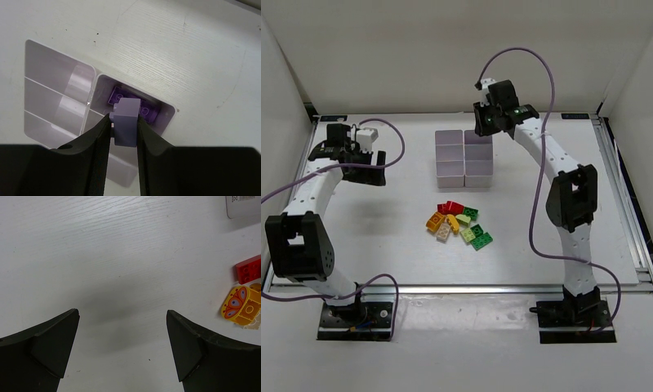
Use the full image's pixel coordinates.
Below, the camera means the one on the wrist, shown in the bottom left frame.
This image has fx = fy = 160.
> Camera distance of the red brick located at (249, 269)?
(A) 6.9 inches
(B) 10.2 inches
B
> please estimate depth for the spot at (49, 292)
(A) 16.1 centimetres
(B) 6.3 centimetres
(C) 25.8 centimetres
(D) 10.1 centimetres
C
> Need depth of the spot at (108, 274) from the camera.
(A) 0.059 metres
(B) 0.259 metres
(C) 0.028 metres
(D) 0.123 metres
B
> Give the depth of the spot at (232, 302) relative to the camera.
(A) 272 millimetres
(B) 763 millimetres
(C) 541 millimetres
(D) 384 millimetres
A
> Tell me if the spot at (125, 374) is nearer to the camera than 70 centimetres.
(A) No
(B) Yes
B
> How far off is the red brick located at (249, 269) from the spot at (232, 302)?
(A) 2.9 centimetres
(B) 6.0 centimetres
B
